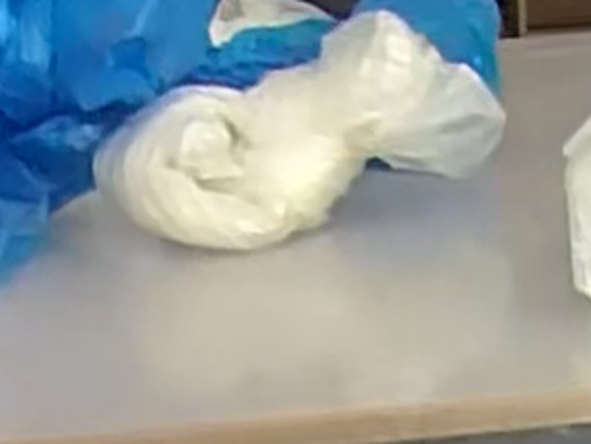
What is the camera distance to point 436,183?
1.738 feet

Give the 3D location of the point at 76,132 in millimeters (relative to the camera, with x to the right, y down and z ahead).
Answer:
(-81, -33, 519)

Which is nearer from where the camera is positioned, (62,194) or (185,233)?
(185,233)

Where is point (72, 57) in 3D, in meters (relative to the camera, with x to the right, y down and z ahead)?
(-0.078, -0.058, 0.491)

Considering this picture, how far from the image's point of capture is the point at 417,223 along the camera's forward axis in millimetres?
538

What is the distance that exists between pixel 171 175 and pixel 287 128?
54mm

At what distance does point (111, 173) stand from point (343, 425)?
19.4 centimetres

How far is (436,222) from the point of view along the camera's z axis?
0.535 m

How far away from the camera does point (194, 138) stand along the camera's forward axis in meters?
0.500

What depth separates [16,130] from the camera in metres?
0.525

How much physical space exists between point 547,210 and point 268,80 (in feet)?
0.382

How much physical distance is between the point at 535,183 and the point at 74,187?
0.179 metres

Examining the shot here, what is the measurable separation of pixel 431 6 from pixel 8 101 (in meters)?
0.230

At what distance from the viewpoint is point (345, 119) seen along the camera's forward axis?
20.15 inches

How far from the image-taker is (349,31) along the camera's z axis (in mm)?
527

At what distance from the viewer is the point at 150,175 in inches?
19.05

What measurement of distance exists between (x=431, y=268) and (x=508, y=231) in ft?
0.119

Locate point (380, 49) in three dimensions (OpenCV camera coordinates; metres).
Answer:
(0.032, -0.064, 0.519)

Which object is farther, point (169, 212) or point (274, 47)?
point (274, 47)

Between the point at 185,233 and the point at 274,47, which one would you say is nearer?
the point at 185,233

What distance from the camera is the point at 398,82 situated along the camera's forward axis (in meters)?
0.520
